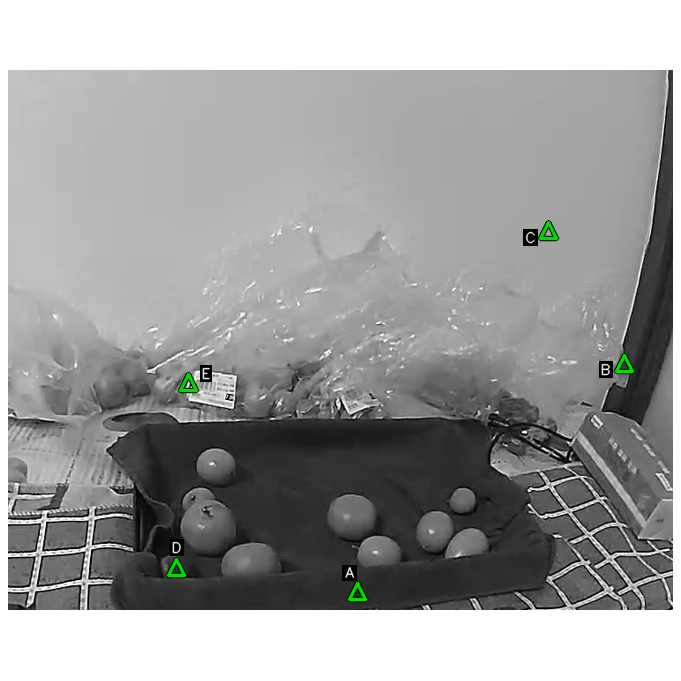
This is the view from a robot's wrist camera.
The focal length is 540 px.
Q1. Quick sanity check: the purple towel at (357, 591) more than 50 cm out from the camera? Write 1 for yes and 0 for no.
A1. 0

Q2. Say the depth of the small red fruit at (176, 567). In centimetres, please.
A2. 34.3 cm

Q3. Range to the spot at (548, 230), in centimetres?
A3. 72.3 cm

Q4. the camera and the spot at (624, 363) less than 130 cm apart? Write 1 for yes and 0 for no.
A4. 1

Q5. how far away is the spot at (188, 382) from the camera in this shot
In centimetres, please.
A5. 59.7 cm

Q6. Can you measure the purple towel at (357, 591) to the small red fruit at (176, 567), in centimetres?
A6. 13.1 cm

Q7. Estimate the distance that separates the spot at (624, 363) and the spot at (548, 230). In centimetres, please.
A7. 26.5 cm

